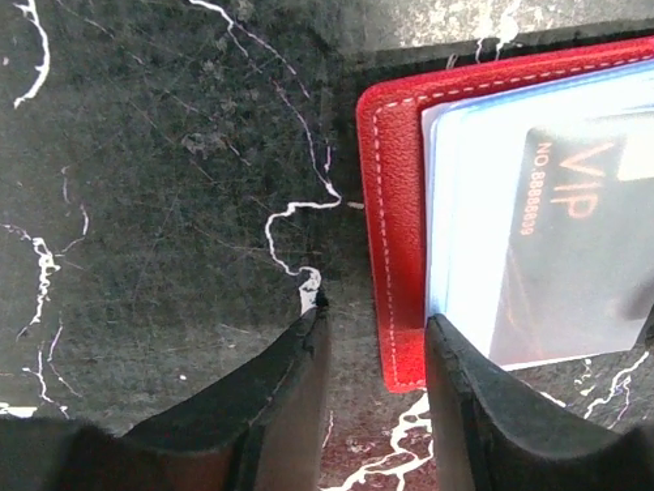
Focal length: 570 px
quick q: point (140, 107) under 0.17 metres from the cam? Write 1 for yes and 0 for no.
1
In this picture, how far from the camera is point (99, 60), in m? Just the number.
0.100
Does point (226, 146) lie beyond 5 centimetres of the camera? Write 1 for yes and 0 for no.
1
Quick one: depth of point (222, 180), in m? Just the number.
0.118
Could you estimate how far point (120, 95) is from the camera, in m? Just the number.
0.104
